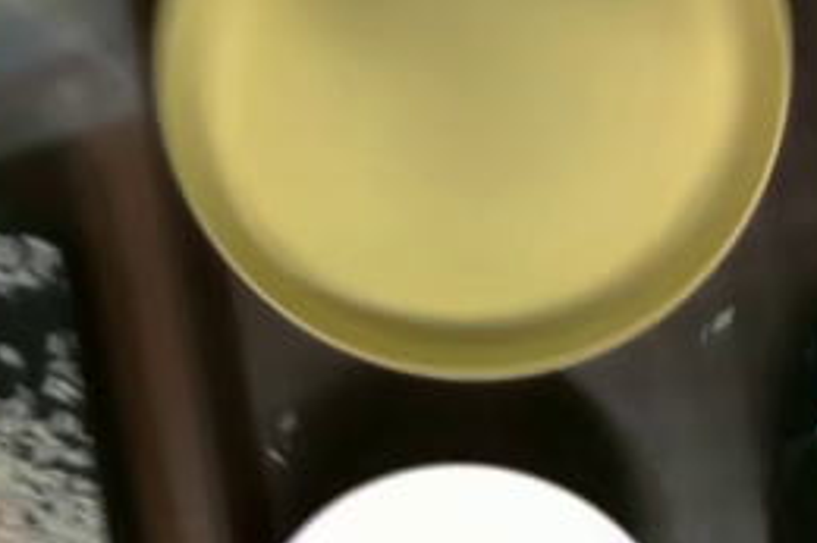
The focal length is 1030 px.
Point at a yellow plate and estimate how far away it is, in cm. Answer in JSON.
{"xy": [472, 29], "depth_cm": 31.7}
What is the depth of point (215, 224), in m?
0.304
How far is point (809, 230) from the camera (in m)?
0.305
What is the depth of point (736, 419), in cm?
30.3
